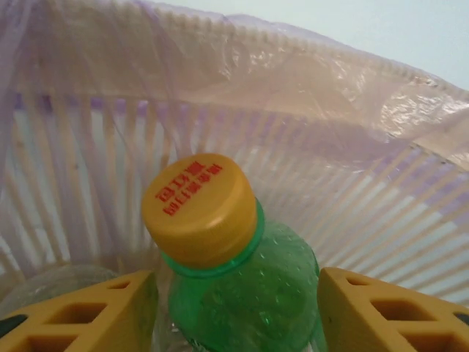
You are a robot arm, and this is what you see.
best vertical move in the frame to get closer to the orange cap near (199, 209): up
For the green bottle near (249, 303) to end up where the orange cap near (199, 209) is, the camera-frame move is 13 millimeters to the left, 28 millimeters up and 12 millimeters back.
